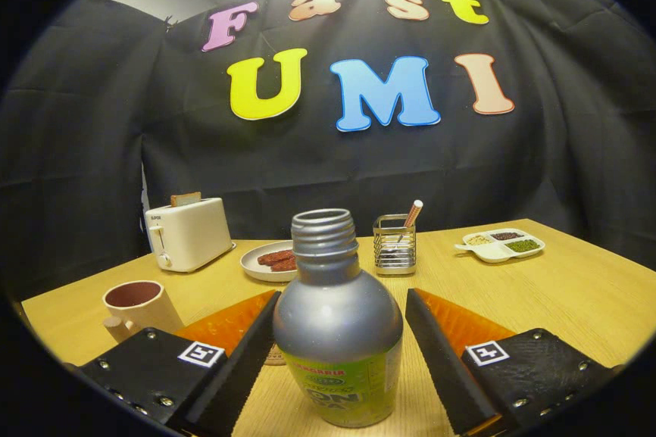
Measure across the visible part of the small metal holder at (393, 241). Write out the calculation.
True size ≈ 7.0 cm
Edges: (373, 245), (415, 243)
Size in the image = √((415 - 373)² + (245 - 243)²) = 42 px
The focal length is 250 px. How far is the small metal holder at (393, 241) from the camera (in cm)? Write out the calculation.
Depth = focal length × true size / size in the image = 250 × 7.0 / 42 = 41.7 cm
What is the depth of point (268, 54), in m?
0.743
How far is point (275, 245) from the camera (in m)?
0.527
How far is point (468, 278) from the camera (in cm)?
33.5
